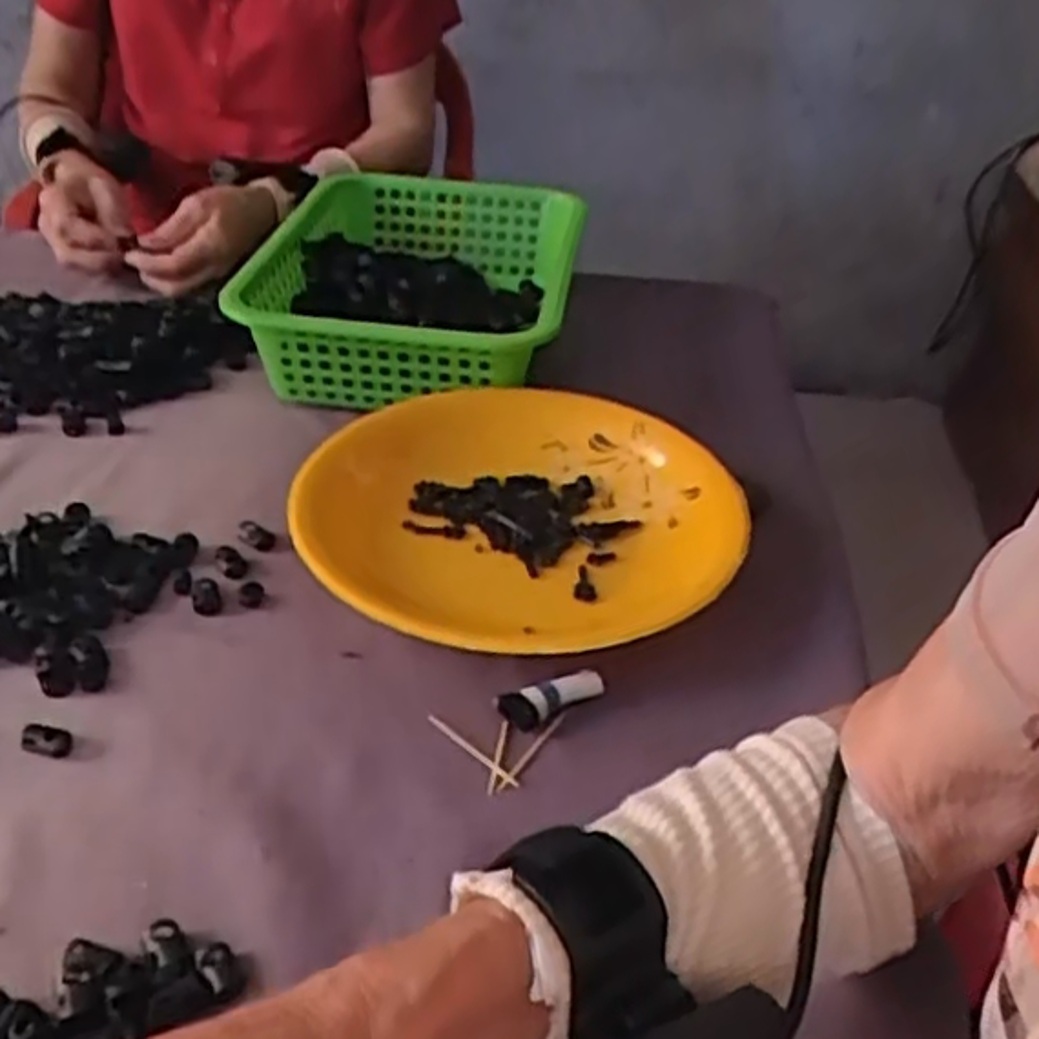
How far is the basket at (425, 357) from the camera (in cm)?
82.4
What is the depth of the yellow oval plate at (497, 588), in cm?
60.9
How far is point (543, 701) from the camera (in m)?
0.509
